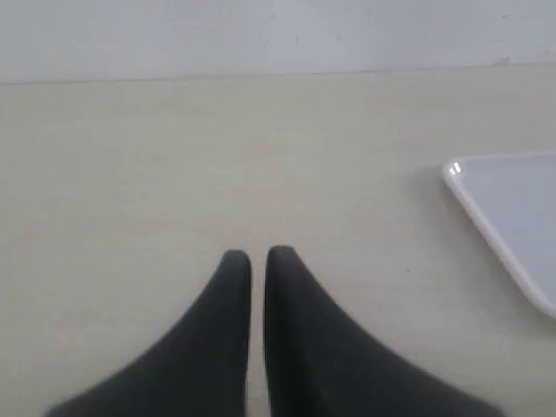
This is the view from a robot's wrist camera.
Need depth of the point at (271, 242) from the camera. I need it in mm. 405 mm
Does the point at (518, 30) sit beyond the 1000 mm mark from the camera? no
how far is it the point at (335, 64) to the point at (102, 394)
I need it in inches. 25.9 in
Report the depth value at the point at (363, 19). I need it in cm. 64.1 cm
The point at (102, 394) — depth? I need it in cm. 6.1 cm
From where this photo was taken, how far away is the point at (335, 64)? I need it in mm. 675 mm
